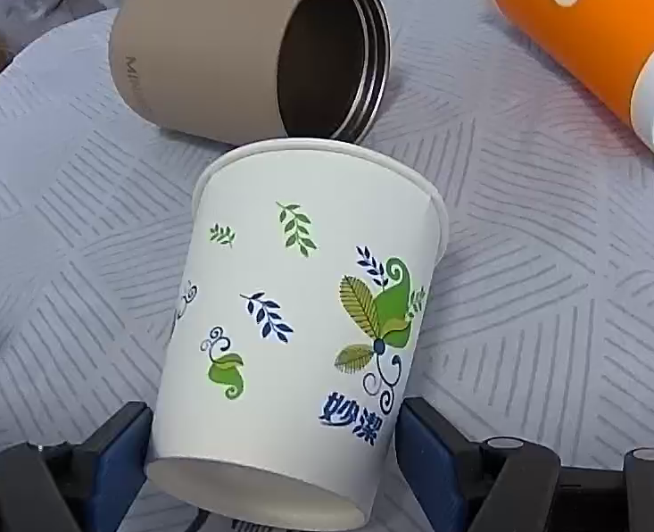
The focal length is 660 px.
Question: From where this photo was taken, how far away is the surface at column 163, row 137 in mm? No need to be exact. Write numbers in words.
Answer: three hundred millimetres

Question: What's the camera's distance to the surface at column 440, row 268 in mm? No need to be exact. Write numbers in words.
Answer: two hundred ten millimetres

Question: Pick the nearer of the paper cup at column 300, row 331 and the surface at column 643, row 462.
Answer: the surface at column 643, row 462

